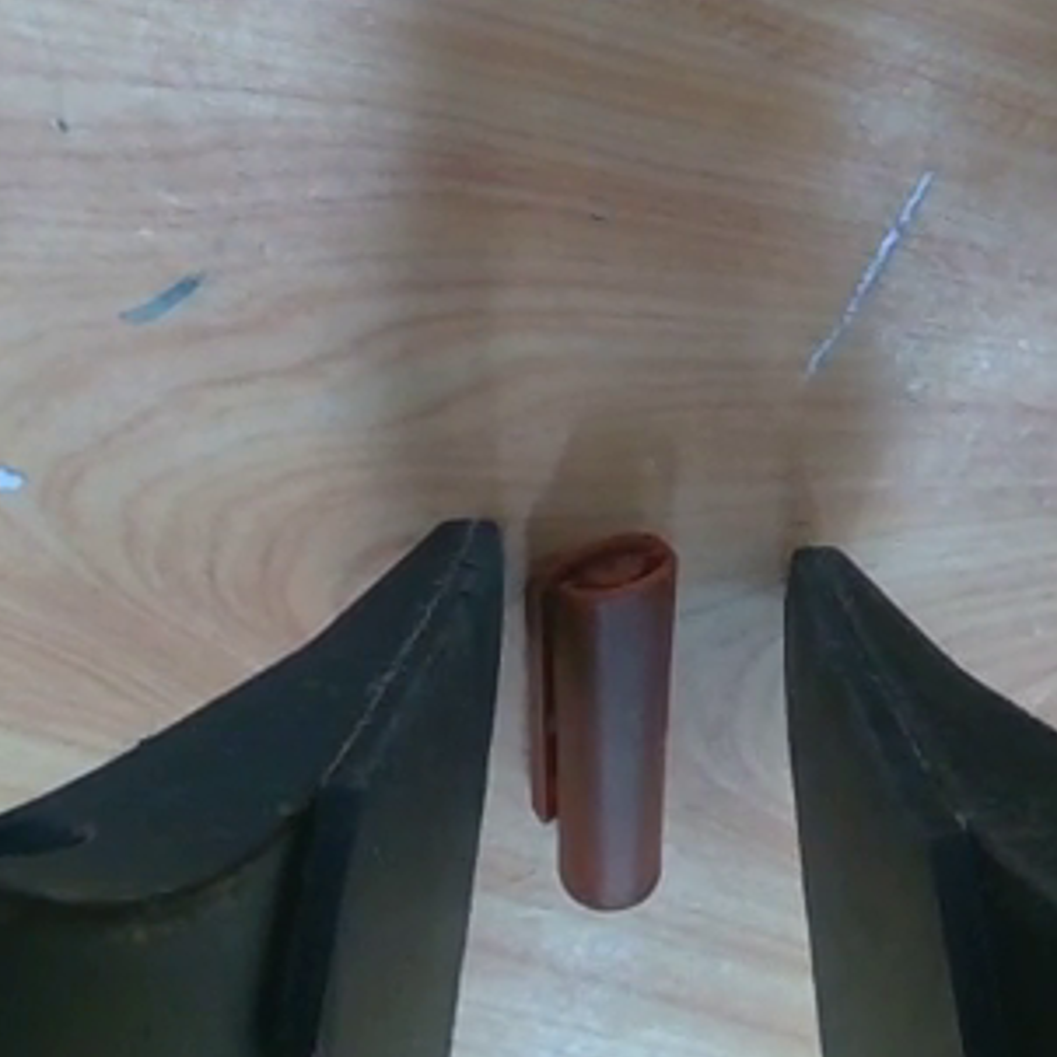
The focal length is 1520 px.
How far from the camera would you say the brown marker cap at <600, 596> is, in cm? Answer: 14.2 centimeters
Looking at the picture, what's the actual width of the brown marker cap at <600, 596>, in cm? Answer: 1.4 centimeters
